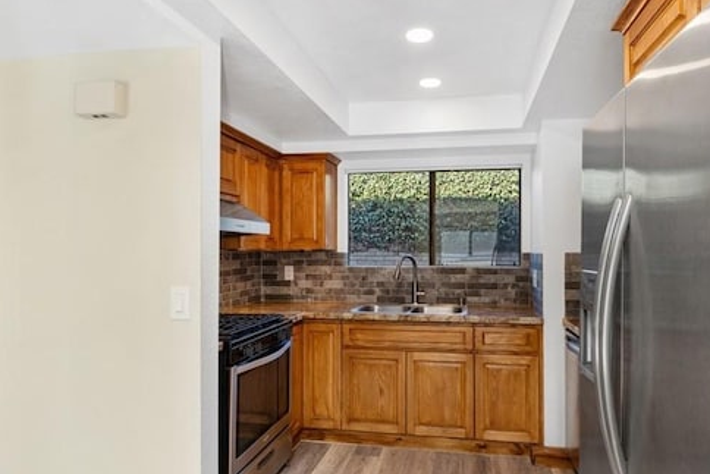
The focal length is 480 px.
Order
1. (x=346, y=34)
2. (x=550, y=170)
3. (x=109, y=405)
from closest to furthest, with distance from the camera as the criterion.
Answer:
(x=109, y=405) → (x=346, y=34) → (x=550, y=170)

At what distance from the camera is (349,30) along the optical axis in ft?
7.84

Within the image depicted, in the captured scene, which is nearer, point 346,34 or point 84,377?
point 84,377

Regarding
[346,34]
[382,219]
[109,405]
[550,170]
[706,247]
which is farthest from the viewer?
[382,219]

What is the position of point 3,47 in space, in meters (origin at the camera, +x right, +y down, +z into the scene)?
(-1.38, -0.74, 2.06)

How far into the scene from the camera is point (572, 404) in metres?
2.80

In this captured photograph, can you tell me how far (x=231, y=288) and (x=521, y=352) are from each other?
2.23 metres

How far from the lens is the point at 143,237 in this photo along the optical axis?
6.51 feet

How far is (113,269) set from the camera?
6.58 ft

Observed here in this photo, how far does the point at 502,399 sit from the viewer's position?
10.2 feet

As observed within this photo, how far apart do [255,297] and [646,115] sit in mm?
3647

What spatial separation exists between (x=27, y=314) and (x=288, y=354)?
1431 millimetres

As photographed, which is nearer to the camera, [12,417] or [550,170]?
[12,417]

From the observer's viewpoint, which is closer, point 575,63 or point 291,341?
point 575,63

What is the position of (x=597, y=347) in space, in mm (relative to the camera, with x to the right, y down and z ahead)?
(587, 266, 1116)

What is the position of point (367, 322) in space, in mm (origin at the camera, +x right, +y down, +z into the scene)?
(94, 596, 3370)

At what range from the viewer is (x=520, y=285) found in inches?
151

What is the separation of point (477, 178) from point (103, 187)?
2.88m

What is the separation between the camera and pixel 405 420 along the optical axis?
3272 millimetres

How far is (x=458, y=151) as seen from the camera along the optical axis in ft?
12.3

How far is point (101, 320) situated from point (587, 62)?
2346mm

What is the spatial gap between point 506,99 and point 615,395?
252cm

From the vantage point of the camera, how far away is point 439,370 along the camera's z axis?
3.23 metres
